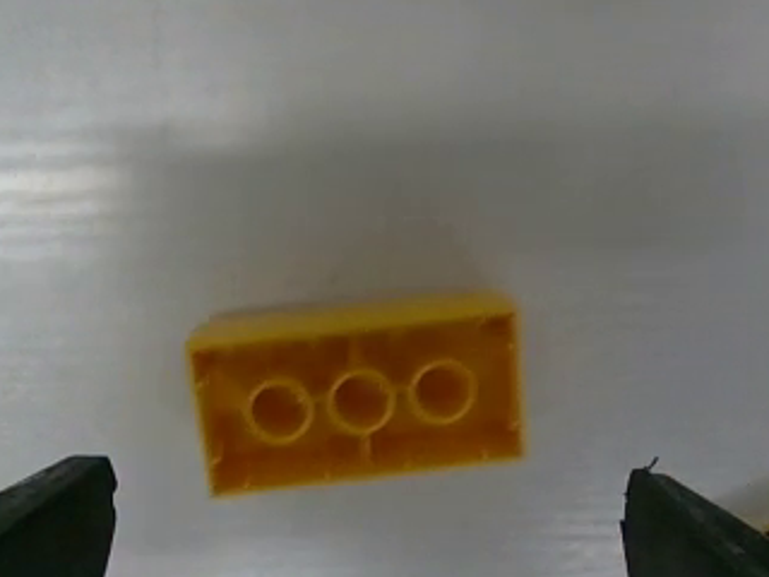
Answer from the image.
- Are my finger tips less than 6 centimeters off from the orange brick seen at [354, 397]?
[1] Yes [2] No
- 1
